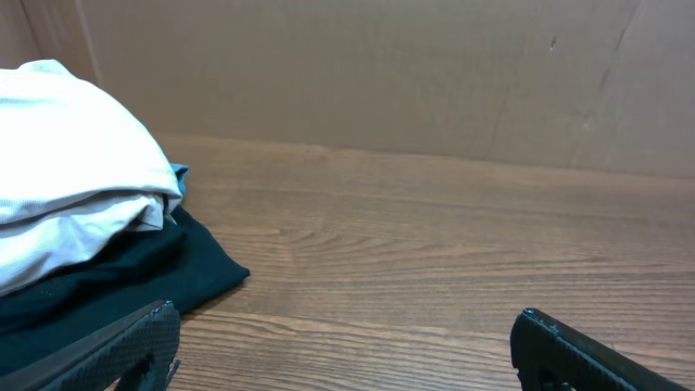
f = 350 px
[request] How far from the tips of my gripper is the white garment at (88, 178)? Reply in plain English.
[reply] From the end effector fingertips to the white garment at (88, 178) it is 235 mm.
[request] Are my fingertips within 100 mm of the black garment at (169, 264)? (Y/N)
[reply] N
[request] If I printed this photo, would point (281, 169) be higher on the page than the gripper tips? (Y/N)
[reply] Y.
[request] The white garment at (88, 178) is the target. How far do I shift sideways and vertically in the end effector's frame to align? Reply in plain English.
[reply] The in-plane displacement from the gripper axis to the white garment at (88, 178) amounts to 179 mm left and 23 mm down.
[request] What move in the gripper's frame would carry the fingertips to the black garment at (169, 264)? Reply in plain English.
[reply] The fingertips will meet the black garment at (169, 264) after a gripper-frame move of 149 mm left, 107 mm down and 166 mm forward.
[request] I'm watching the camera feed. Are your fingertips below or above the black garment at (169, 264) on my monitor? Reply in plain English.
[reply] The fingertips appear below the black garment at (169, 264) in the image.
